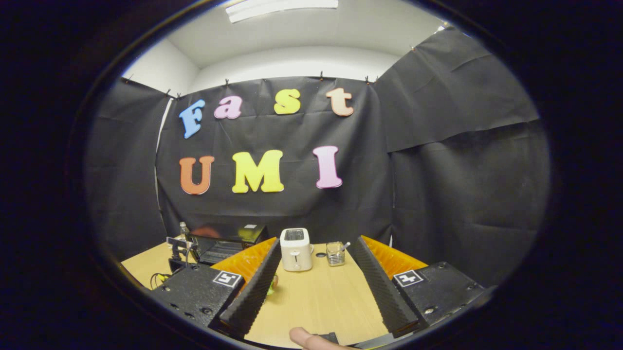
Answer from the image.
### Camera distance of the spot at x=338, y=154?
A) 2075 mm
B) 1000 mm
C) 482 mm
D) 232 mm
B

### I want to know how far the spot at x=342, y=226 is from the camera.
A) 1593 mm
B) 2561 mm
C) 616 mm
D) 991 mm
D

### If I'm looking through this camera, how far away is the spot at x=268, y=159?
A) 983 mm
B) 1432 mm
A

### From the camera, how far is the spot at x=264, y=233?
A) 217 mm
B) 122 mm
C) 386 mm
D) 687 mm
D

